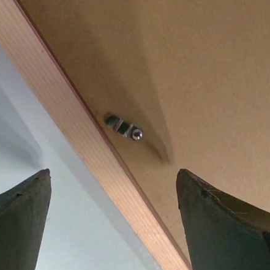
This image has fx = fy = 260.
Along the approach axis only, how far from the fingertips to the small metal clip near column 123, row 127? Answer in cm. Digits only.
2.1

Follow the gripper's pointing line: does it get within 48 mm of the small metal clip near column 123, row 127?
Yes

